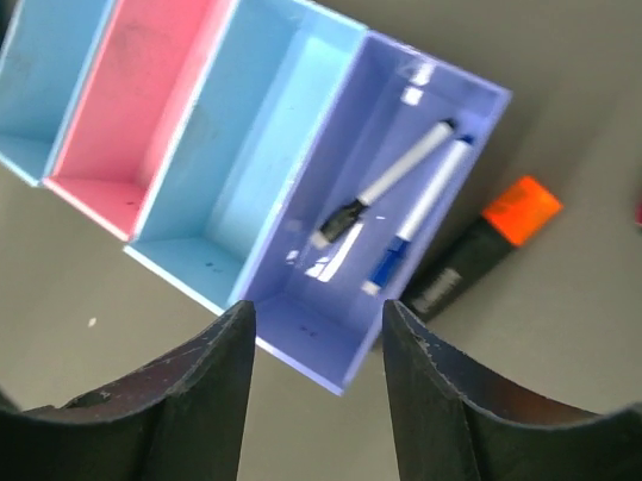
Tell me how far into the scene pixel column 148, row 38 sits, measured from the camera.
Approximately 11.9 in.
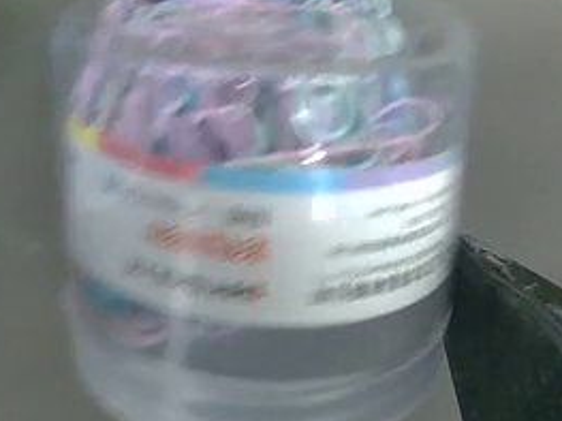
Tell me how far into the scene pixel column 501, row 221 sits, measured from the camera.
Approximately 6.5 in.
